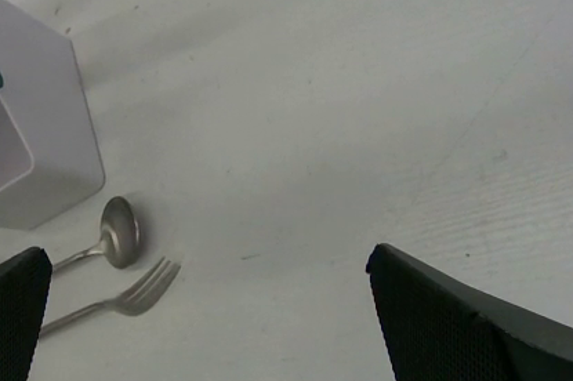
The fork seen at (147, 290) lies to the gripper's left.
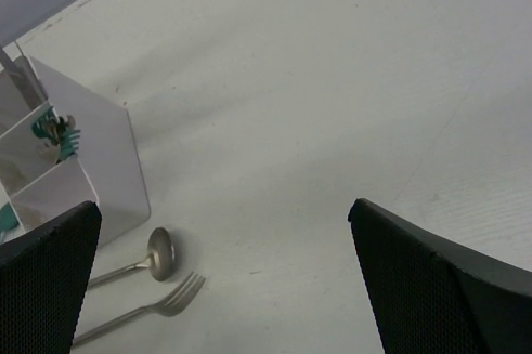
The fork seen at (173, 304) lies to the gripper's left.
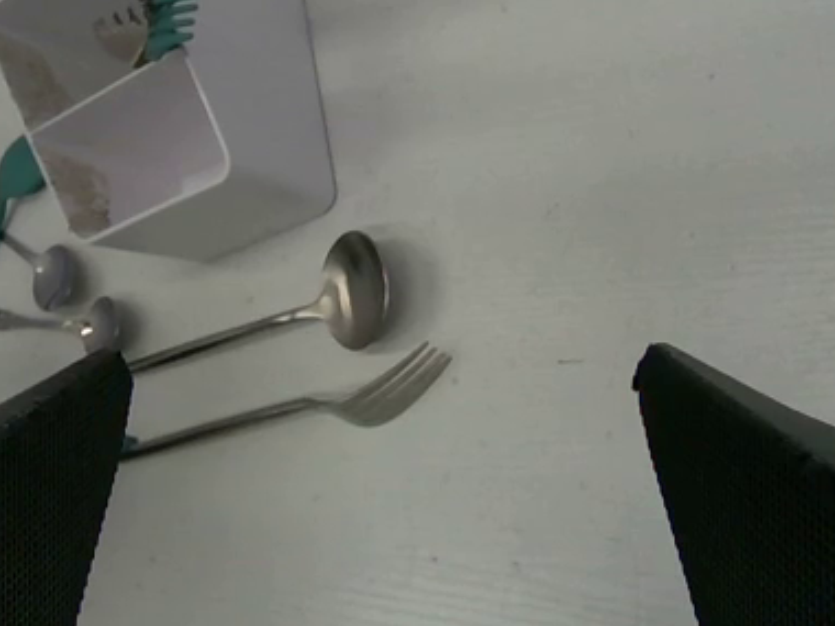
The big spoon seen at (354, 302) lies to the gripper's left.
